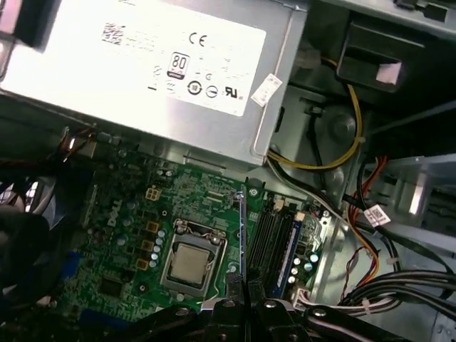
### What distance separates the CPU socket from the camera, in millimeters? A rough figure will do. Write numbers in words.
two hundred sixty-five millimetres

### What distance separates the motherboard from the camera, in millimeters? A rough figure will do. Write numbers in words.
two hundred sixty-two millimetres

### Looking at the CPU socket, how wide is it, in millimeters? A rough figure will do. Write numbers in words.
forty-five millimetres

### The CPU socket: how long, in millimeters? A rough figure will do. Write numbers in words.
sixty-six millimetres

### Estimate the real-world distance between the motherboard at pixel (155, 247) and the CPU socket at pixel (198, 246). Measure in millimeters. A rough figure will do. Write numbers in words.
thirty-nine millimetres

